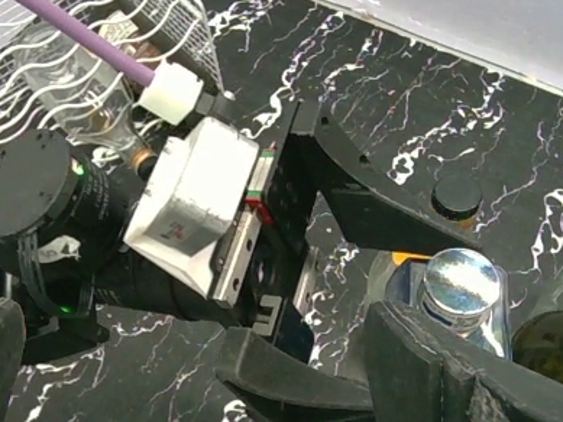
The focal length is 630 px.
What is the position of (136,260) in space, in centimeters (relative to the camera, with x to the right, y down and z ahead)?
(-7.2, 2.5, 30.7)

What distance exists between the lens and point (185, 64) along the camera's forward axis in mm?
710

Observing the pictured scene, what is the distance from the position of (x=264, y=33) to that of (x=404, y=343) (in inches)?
29.79

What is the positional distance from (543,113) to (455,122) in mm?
97

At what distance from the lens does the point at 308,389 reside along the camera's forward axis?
268 mm

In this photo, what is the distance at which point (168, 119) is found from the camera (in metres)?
0.24

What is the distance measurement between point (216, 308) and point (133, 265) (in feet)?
0.19

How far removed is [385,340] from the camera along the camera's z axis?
0.435ft

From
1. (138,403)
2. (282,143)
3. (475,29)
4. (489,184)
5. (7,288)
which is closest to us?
(282,143)

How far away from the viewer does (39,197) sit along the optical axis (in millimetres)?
267

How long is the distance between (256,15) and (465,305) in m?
0.65

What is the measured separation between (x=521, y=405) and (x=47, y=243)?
237 mm

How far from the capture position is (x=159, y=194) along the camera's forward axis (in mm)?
229

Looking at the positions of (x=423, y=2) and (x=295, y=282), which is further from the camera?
(x=423, y=2)

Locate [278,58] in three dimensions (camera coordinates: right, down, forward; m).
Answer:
(-0.006, -0.192, 0.804)

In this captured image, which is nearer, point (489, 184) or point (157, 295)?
point (157, 295)

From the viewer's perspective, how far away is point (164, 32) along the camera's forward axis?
29.43 inches

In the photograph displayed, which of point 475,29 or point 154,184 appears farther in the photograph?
point 475,29

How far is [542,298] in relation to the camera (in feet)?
1.82

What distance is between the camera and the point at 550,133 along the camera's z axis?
0.71 m

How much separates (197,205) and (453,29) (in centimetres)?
65.2

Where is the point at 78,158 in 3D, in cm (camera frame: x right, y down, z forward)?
(-9.2, -2.4, 27.8)

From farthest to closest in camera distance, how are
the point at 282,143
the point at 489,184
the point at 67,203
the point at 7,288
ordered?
1. the point at 489,184
2. the point at 7,288
3. the point at 282,143
4. the point at 67,203
